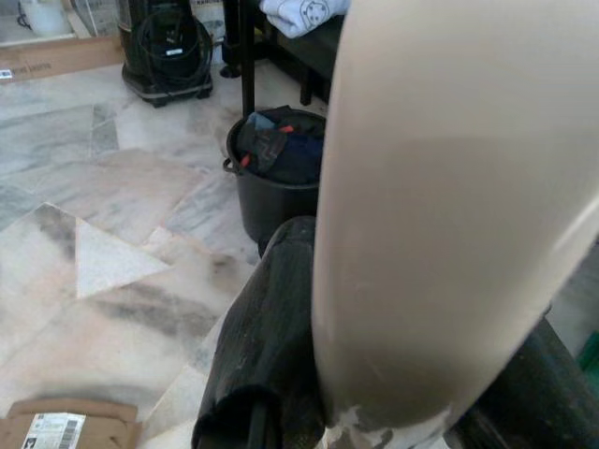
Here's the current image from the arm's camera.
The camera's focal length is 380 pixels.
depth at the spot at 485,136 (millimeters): 50
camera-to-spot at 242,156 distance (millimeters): 862
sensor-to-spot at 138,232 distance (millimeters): 1016
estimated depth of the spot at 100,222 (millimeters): 1027
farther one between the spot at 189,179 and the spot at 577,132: spot at 189,179
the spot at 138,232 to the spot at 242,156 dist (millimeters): 383
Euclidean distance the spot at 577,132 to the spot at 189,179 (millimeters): 1180
